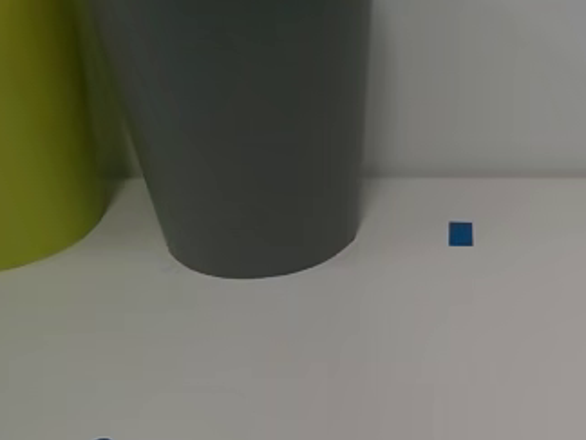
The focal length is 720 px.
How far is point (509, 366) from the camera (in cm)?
43.1
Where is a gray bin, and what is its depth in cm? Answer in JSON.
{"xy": [252, 104], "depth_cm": 43.7}
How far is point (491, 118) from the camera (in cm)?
62.9
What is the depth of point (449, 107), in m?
0.626
